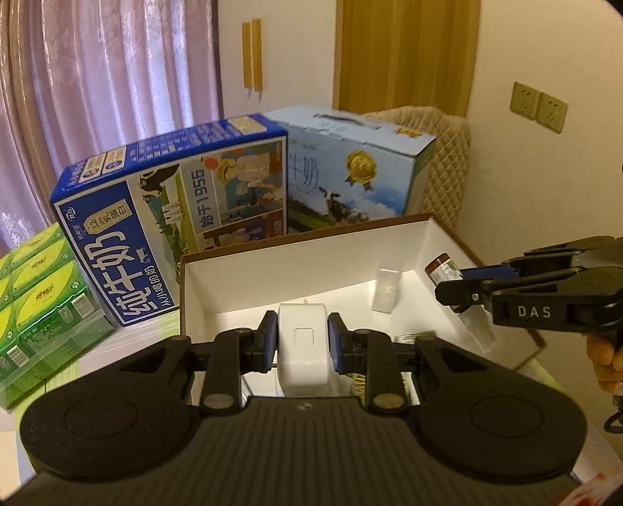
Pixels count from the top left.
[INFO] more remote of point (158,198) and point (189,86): point (189,86)
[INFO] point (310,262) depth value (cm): 35
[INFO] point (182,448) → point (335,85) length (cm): 53
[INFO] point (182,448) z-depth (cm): 4
